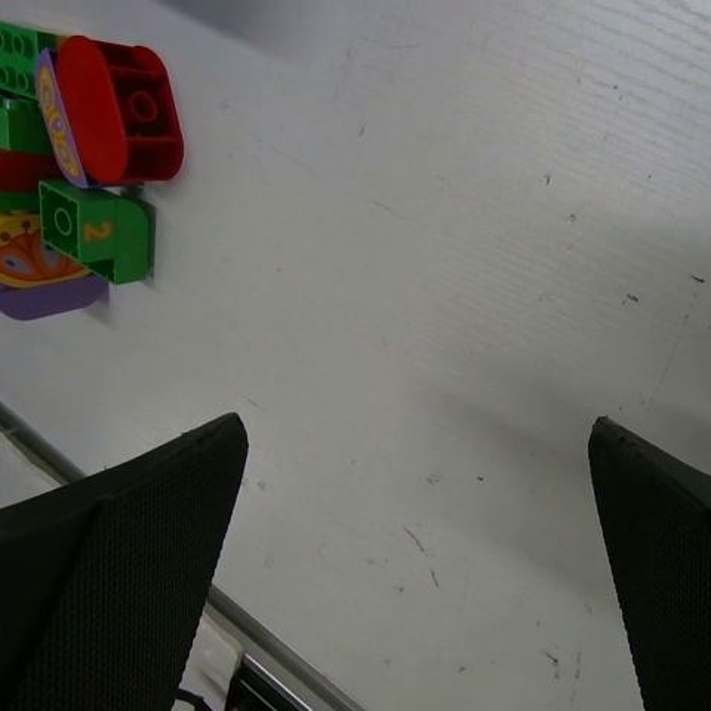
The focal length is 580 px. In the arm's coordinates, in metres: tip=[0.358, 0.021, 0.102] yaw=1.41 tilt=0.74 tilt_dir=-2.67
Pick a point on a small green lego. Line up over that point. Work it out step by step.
Small green lego: pixel (102, 228)
Where the gripper would land: (536, 343)
Error right in the picture ≈ -0.219 m
Error up in the picture ≈ 0.036 m
Picture right, in the arm's axes = (cos(yaw), sin(yaw)) = (cos(1.41), sin(1.41)) = (0.160, 0.987)
Picture up, in the arm's axes = (-sin(yaw), cos(yaw)) = (-0.987, 0.160)
Move = error right × picture right + error up × picture up = -0.219 × (0.160, 0.987) + 0.036 × (-0.987, 0.160) = (-0.071, -0.210) m
Target = tip + move = (0.358, 0.021) + (-0.071, -0.210) = (0.287, -0.189) m
Distance to move = √((-0.071)² + (-0.210)²) = 0.222 m
Lined up already (within 0.02 m)? 0.222 ≥ 0.02, so no
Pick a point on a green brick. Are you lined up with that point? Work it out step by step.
Green brick: pixel (3, 51)
Where the gripper would land: (536, 343)
Error right in the picture ≈ -0.273 m
Error up in the picture ≈ 0.120 m
Picture right, in the arm's axes = (cos(yaw), sin(yaw)) = (cos(1.41), sin(1.41)) = (0.160, 0.987)
Picture up, in the arm's axes = (-sin(yaw), cos(yaw)) = (-0.987, 0.160)
Move = error right × picture right + error up × picture up = -0.273 × (0.160, 0.987) + 0.120 × (-0.987, 0.160) = (-0.162, -0.250) m
Target = tip + move = (0.358, 0.021) + (-0.162, -0.250) = (0.196, -0.229) m
Distance to move = √((-0.162)² + (-0.250)²) = 0.298 m
Lined up (within 0.02 m)? 0.298 ≥ 0.02, so no
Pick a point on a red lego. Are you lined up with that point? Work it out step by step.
Red lego: pixel (111, 85)
Where the gripper would land: (536, 343)
Error right in the picture ≈ -0.190 m
Error up in the picture ≈ 0.100 m
Picture right, in the arm's axes = (cos(yaw), sin(yaw)) = (cos(1.41), sin(1.41)) = (0.160, 0.987)
Picture up, in the arm's axes = (-sin(yaw), cos(yaw)) = (-0.987, 0.160)
Move = error right × picture right + error up × picture up = -0.190 × (0.160, 0.987) + 0.100 × (-0.987, 0.160) = (-0.129, -0.172) m
Target = tip + move = (0.358, 0.021) + (-0.129, -0.172) = (0.229, -0.151) m
Distance to move = √((-0.129)² + (-0.172)²) = 0.215 m
Lined up (within 0.02 m)? 0.215 ≥ 0.02, so no
